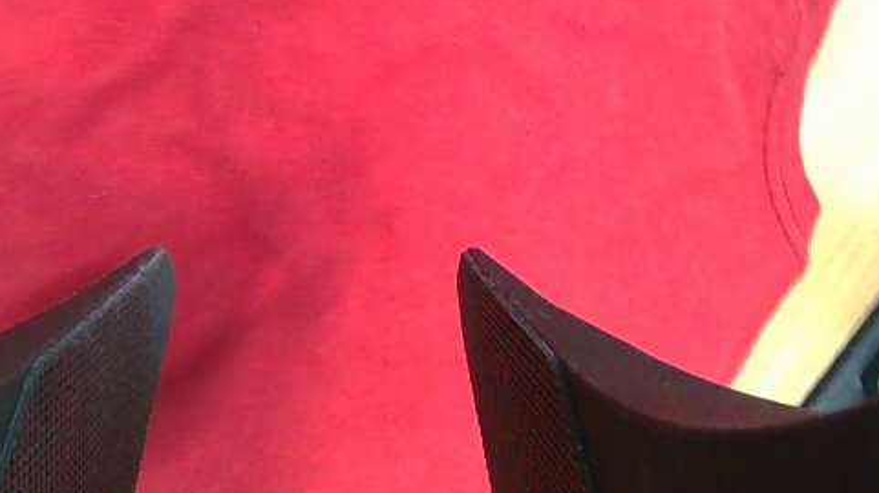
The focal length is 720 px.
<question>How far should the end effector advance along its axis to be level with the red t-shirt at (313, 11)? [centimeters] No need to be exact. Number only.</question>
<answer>7</answer>
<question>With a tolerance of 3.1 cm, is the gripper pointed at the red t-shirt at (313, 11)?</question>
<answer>yes</answer>
